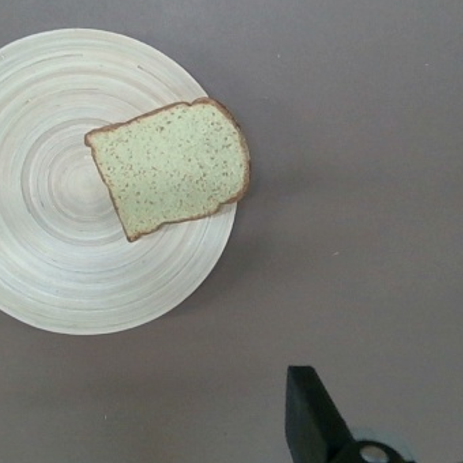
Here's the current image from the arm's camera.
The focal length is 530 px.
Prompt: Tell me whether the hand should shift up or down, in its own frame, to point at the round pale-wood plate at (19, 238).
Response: down

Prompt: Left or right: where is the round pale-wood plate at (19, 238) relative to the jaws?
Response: left

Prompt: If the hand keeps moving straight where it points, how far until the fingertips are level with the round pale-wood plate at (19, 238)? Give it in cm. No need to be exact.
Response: 37 centimeters

